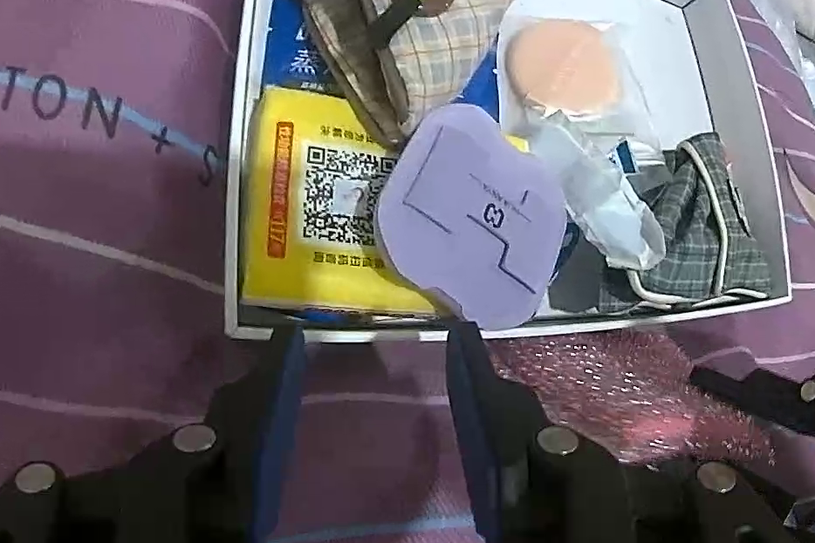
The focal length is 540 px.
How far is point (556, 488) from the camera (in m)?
0.069
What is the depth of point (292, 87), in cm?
18.8
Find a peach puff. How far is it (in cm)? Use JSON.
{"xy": [566, 63], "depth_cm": 21.8}
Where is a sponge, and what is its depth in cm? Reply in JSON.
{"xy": [623, 390], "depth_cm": 16.6}
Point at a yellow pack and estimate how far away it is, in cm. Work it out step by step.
Location: (309, 198)
Edge pixels: (335, 310), (351, 107)
Apparent size = √((351 - 335)² + (310 - 107)²) = 204 px
True size ≈ 6.5 cm
Depth = focal length × true size / apparent size = 540 × 6.5 / 204 = 17.2 cm
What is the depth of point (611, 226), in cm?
16.9
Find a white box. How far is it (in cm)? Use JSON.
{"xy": [239, 119], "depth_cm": 14.7}
